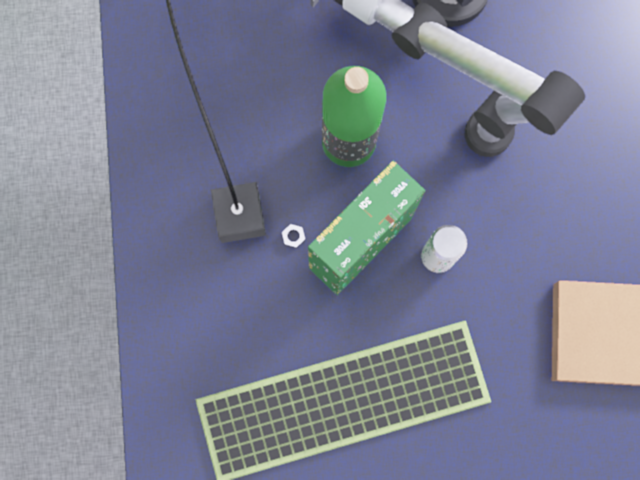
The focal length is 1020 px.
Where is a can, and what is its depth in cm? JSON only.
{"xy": [444, 248], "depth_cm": 147.6}
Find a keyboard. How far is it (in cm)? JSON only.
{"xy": [342, 401], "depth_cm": 155.8}
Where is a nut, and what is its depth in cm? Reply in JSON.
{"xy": [288, 231], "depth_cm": 159.8}
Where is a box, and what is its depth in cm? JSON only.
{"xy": [364, 227], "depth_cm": 139.6}
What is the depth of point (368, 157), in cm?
162.2
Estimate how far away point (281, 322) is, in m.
1.59
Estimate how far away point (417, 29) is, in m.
1.53
